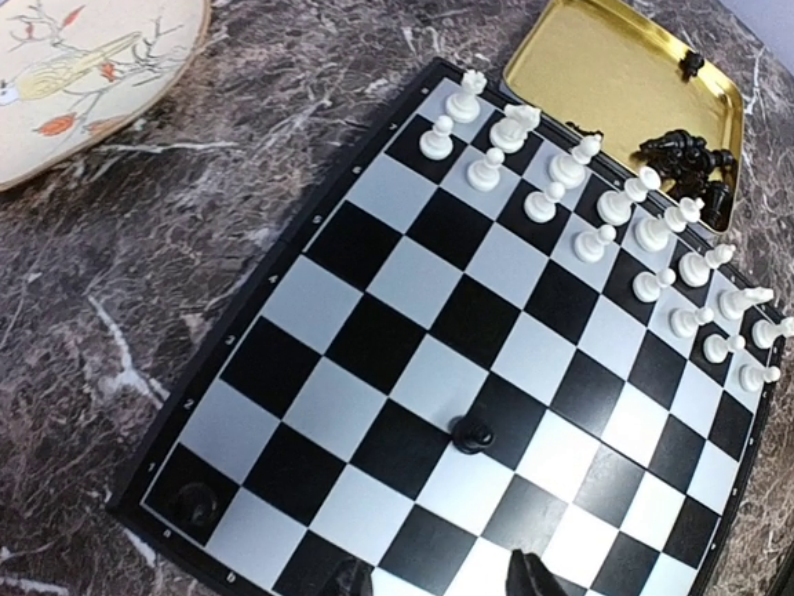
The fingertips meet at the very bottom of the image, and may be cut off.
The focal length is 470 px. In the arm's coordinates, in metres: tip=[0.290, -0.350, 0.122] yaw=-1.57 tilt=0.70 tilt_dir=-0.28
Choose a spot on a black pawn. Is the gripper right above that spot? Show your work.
Black pawn: pixel (473, 438)
Where the gripper would land: (387, 517)
Offset right in the picture: about 0.034 m
Offset up in the picture: about 0.032 m
Picture right, in the arm's axes = (cos(yaw), sin(yaw)) = (cos(-1.57), sin(-1.57)) = (0.001, -1.000)
Picture up, in the arm's axes = (-sin(yaw), cos(yaw)) = (1.000, 0.001)
Move = offset right * picture right + offset up * picture up = 0.034 * (0.001, -1.000) + 0.032 * (1.000, 0.001) = (0.032, -0.034) m
Target = tip + move = (0.290, -0.350) + (0.032, -0.034) = (0.322, -0.384) m
Length of the move = sqrt(0.032^2 + (-0.034)^2) = 0.047 m
Lined up (within 0.02 m)? 0.047 >= 0.02, so no
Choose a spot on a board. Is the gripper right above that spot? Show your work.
Board: pixel (411, 304)
Where the gripper would land: (387, 517)
Offset right in the picture: about 0.010 m
Offset up in the picture: about 0.089 m
Picture right, in the arm's axes = (cos(yaw), sin(yaw)) = (cos(-1.57), sin(-1.57)) = (0.001, -1.000)
Picture up, in the arm's axes = (-sin(yaw), cos(yaw)) = (1.000, 0.001)
Move = offset right * picture right + offset up * picture up = 0.010 * (0.001, -1.000) + 0.089 * (1.000, 0.001) = (0.089, -0.010) m
Target = tip + move = (0.290, -0.350) + (0.089, -0.010) = (0.379, -0.360) m
Length of the move = sqrt(0.089^2 + (-0.010)^2) = 0.090 m
Lined up (within 0.02 m)? 0.090 >= 0.02, so no
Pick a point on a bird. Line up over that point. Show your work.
Bird: pixel (59, 68)
Where the gripper would land: (387, 517)
Offset right in the picture: about -0.210 m
Offset up in the picture: about 0.235 m
Picture right, in the arm's axes = (cos(yaw), sin(yaw)) = (cos(-1.57), sin(-1.57)) = (0.001, -1.000)
Picture up, in the arm's axes = (-sin(yaw), cos(yaw)) = (1.000, 0.001)
Move = offset right * picture right + offset up * picture up = -0.210 * (0.001, -1.000) + 0.235 * (1.000, 0.001) = (0.235, 0.210) m
Target = tip + move = (0.290, -0.350) + (0.235, 0.210) = (0.525, -0.140) m
Length of the move = sqrt(0.235^2 + 0.210^2) = 0.315 m
Lined up before the move (within 0.02 m)? 0.315 >= 0.02, so no
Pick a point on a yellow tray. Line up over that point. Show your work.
Yellow tray: pixel (596, 62)
Where the gripper would land: (387, 517)
Offset right in the picture: about 0.144 m
Offset up in the picture: about 0.279 m
Picture right, in the arm's axes = (cos(yaw), sin(yaw)) = (cos(-1.57), sin(-1.57)) = (0.001, -1.000)
Picture up, in the arm's axes = (-sin(yaw), cos(yaw)) = (1.000, 0.001)
Move = offset right * picture right + offset up * picture up = 0.144 * (0.001, -1.000) + 0.279 * (1.000, 0.001) = (0.279, -0.144) m
Target = tip + move = (0.290, -0.350) + (0.279, -0.144) = (0.569, -0.494) m
Length of the move = sqrt(0.279^2 + (-0.144)^2) = 0.314 m
Lined up before the move (within 0.02 m)? 0.314 >= 0.02, so no
